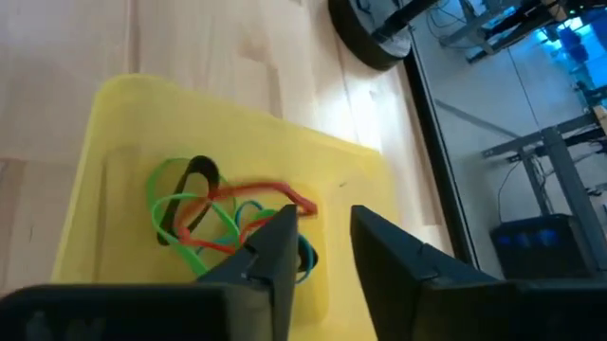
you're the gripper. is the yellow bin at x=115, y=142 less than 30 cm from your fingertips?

yes

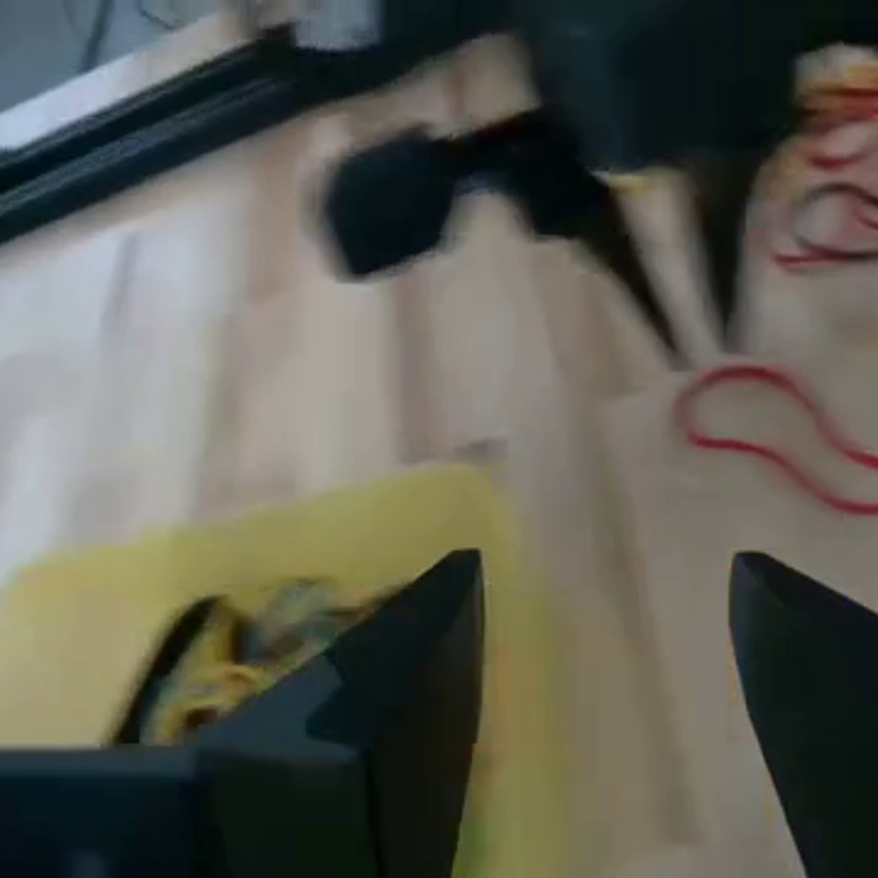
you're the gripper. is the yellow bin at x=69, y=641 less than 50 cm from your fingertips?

yes

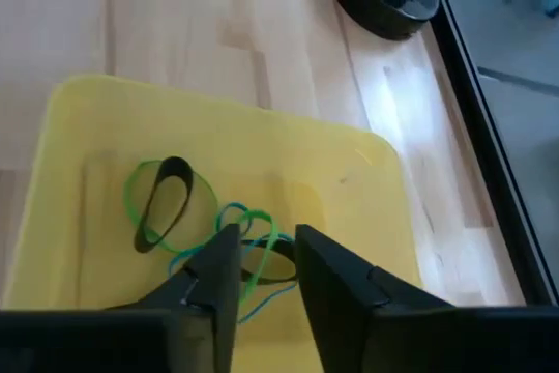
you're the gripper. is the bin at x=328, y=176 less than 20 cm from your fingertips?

yes

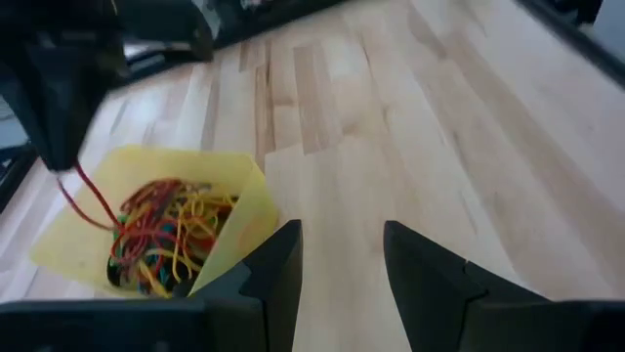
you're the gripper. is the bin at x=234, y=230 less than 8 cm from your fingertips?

no

